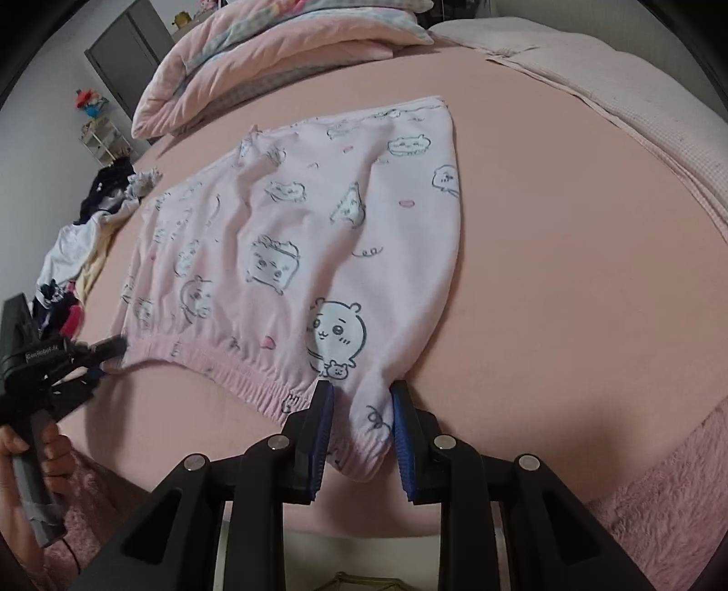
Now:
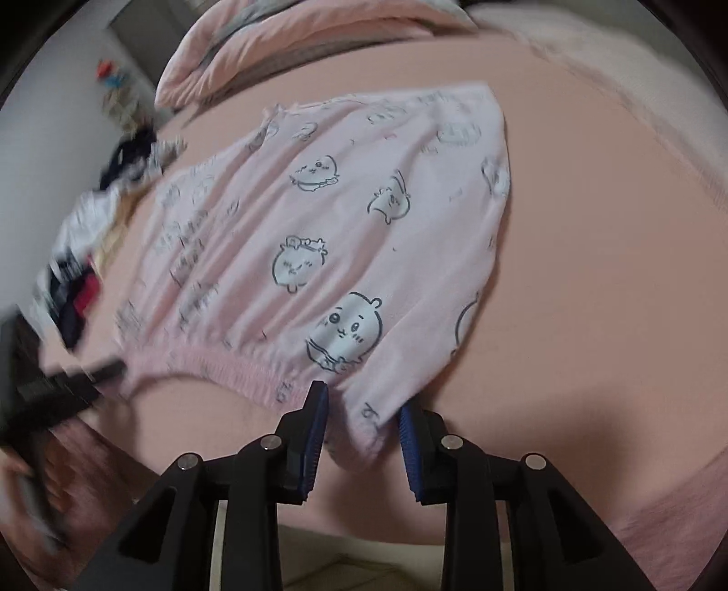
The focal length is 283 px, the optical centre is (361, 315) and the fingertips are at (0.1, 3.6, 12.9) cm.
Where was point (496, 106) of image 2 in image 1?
[446, 115]
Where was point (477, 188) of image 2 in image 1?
[430, 195]
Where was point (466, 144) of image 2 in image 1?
[417, 153]
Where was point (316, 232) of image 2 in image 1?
[288, 240]
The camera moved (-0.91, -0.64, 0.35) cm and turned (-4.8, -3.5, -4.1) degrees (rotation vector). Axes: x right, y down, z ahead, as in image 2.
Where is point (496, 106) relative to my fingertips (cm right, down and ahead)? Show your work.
In image 1: (446, 115)
Lens distortion: too large to triangulate
Estimated depth ≈ 18.3 cm
Right of the camera ≈ 12.3 cm
Down from the camera ≈ -19.2 cm
Offset = (right, down, depth) − fingertips = (12.3, -19.2, 18.3) − (0.1, 3.6, 12.9) = (12.2, -22.8, 5.4) cm
Would the fingertips close on that exact spot? no
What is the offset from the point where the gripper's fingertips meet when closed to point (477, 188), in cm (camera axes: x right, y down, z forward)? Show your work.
In image 1: (430, 195)
Lens distortion: too large to triangulate
Estimated depth ≈ 14.3 cm
Right of the camera ≈ 6.7 cm
Down from the camera ≈ -7.4 cm
Offset = (right, down, depth) − fingertips = (6.7, -7.4, 14.3) − (0.1, 3.6, 12.9) = (6.6, -11.0, 1.4) cm
Would the fingertips close on that exact spot? no
